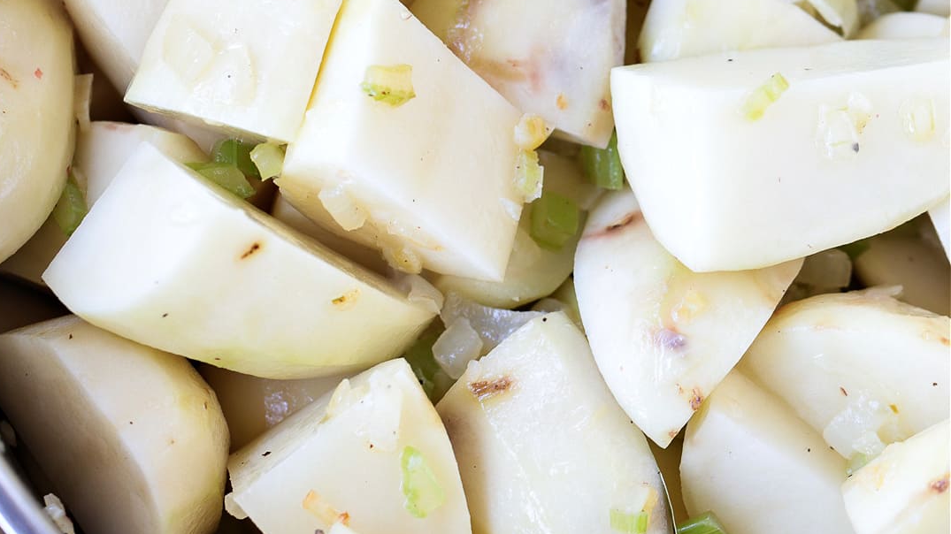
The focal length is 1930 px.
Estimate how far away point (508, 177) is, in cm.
30.5
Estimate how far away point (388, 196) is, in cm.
28.9
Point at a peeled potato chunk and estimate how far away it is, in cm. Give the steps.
Pixel: (226, 279)
Edge pixels: (72, 235), (413, 337)
Size in the image = √((413 - 72)² + (337 - 235)²) = 356 px
Physical size ≈ 5.3 cm
Distance from the camera = focal length · physical size / size in the image = 1930 · 5.3 / 356 = 28.7 cm
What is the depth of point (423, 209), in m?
0.292
